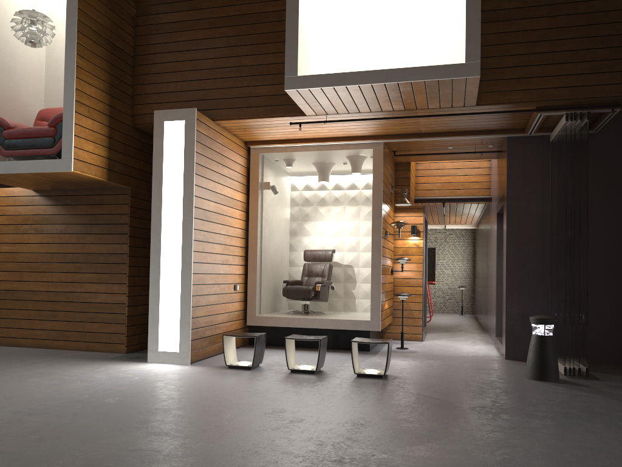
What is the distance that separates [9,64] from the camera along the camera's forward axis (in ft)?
23.2

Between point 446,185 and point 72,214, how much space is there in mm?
6714

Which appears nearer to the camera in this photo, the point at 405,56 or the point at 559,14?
the point at 559,14

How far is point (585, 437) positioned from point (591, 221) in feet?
13.7

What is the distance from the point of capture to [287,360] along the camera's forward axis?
237 inches

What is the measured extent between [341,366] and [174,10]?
5.13m

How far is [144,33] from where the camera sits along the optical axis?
285 inches

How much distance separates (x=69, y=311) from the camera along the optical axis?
745 cm

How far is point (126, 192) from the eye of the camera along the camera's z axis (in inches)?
285

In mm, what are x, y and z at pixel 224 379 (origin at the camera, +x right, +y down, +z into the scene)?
(-900, 1233, 5593)

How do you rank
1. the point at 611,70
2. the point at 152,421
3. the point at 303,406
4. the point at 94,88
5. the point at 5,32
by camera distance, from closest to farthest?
the point at 152,421 < the point at 303,406 < the point at 611,70 < the point at 94,88 < the point at 5,32

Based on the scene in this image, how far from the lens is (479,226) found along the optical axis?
553 inches

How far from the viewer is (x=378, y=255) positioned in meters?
7.64

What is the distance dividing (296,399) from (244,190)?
4098 millimetres

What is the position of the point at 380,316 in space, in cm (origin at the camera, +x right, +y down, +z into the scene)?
(98, 79, 761)

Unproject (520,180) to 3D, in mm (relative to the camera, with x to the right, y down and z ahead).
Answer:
(2852, -1083, 7332)

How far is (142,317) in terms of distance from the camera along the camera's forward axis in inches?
297

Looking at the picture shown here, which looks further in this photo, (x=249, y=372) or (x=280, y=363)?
(x=280, y=363)

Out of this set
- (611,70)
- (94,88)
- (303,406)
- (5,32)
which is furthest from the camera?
(5,32)

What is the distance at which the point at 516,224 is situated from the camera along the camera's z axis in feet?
24.0

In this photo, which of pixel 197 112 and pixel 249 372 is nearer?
pixel 249 372

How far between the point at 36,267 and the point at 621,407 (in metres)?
7.25

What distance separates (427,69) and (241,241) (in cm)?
375
